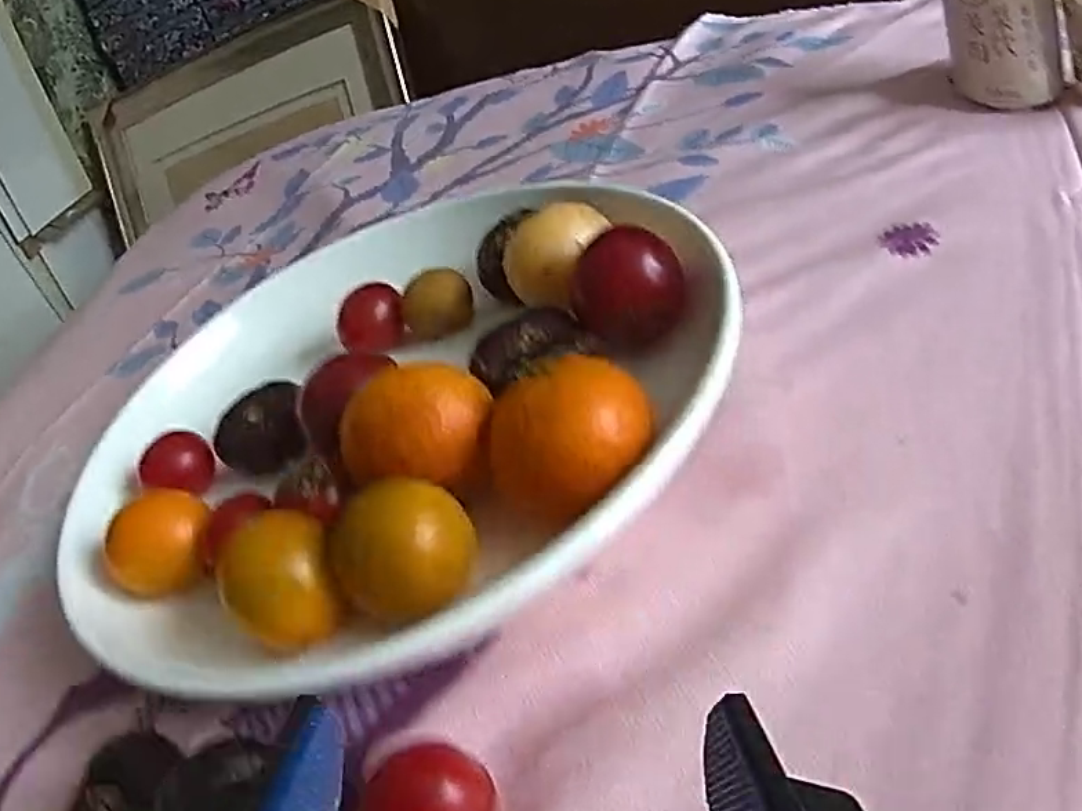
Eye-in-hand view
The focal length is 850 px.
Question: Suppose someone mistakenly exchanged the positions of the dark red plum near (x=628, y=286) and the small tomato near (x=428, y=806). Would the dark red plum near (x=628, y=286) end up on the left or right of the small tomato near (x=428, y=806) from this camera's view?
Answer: left

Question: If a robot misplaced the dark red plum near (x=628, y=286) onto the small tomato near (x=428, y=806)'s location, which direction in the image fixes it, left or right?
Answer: right

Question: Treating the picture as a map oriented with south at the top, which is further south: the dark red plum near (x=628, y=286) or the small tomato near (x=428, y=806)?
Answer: the dark red plum

